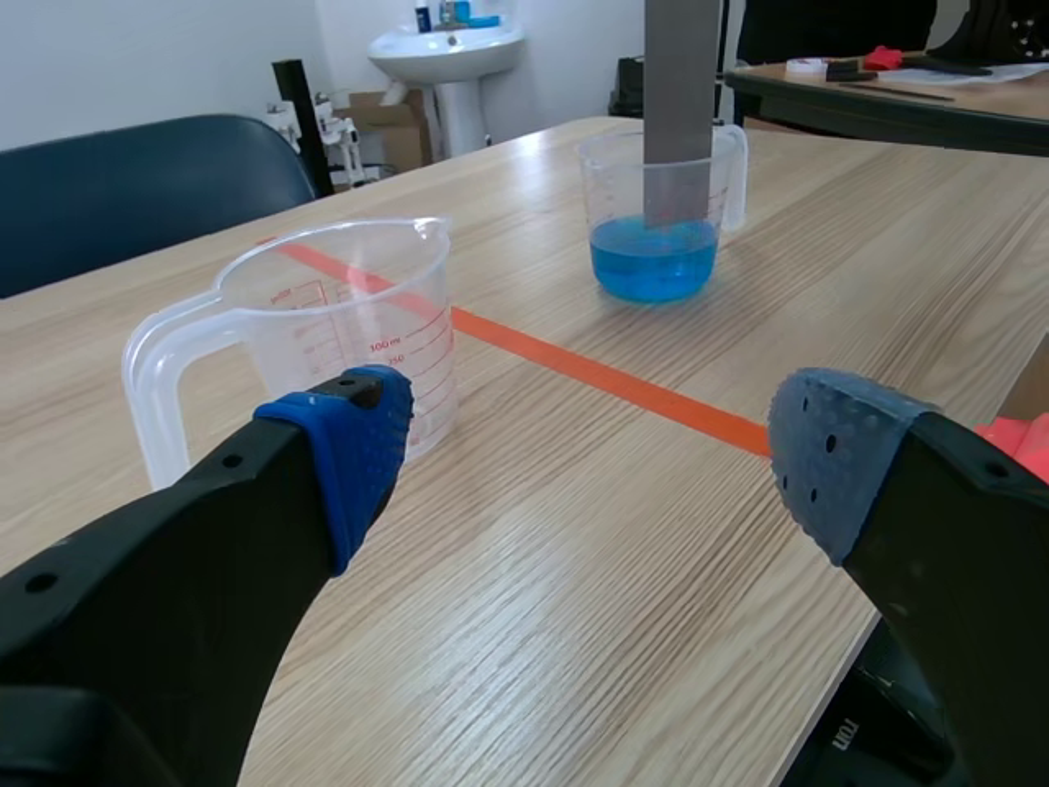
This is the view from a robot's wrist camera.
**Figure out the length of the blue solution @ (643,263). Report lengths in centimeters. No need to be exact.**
7 cm.

